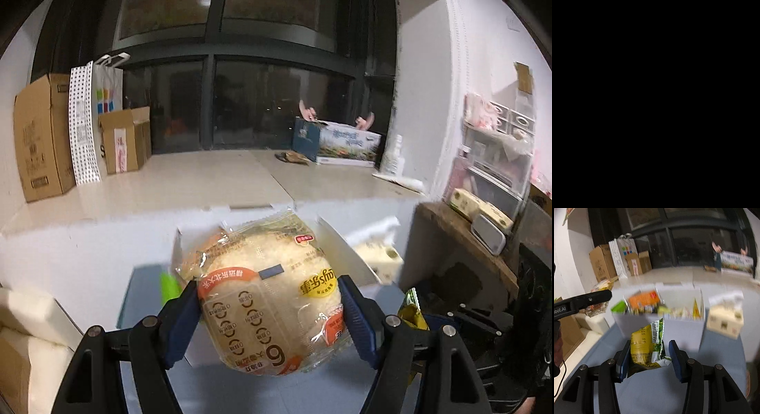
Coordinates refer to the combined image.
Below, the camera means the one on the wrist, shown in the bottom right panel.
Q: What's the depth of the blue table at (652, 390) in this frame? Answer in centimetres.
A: 18.0 centimetres
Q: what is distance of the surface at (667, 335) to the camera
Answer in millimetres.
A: 263 millimetres
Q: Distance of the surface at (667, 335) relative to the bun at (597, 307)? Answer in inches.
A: 7.6 inches
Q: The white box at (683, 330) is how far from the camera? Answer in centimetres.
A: 23.2 centimetres
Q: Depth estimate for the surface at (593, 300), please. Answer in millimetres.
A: 114 millimetres
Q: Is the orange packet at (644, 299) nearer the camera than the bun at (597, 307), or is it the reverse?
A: The bun
